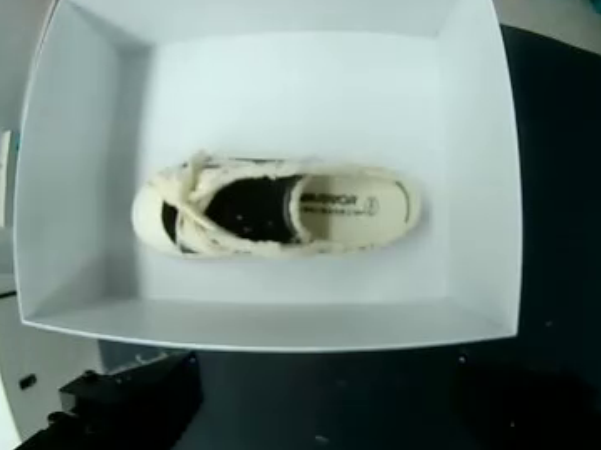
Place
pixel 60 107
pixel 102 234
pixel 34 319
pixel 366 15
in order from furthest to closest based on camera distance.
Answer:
pixel 102 234 > pixel 366 15 > pixel 60 107 > pixel 34 319

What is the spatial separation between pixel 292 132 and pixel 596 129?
393mm

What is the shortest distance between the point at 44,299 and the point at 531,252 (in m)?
0.494

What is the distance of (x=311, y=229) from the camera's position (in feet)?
1.052

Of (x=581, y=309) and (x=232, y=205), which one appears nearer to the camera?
(x=232, y=205)

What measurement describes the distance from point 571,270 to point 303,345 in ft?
1.118

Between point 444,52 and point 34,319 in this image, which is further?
point 444,52

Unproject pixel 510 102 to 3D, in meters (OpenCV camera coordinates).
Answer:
(0.140, -0.085, 0.199)

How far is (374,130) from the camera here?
344mm

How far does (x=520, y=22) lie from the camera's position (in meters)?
1.096

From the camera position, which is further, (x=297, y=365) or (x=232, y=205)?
(x=297, y=365)

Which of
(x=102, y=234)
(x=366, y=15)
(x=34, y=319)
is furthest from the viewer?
(x=102, y=234)

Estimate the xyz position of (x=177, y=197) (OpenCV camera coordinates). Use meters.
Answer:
(-0.097, -0.022, 0.268)

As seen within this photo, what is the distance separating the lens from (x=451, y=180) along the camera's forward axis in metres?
0.325

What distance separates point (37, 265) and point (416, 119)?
0.391m

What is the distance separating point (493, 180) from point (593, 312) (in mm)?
281

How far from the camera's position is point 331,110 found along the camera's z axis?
1.137 feet

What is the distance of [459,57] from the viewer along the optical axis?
27.8 cm

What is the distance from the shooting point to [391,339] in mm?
215

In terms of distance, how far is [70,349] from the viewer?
2.513 feet

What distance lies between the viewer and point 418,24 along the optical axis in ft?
1.043

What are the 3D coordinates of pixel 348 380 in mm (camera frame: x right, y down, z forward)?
(48, 161, 338)

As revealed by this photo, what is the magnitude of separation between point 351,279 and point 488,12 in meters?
0.273
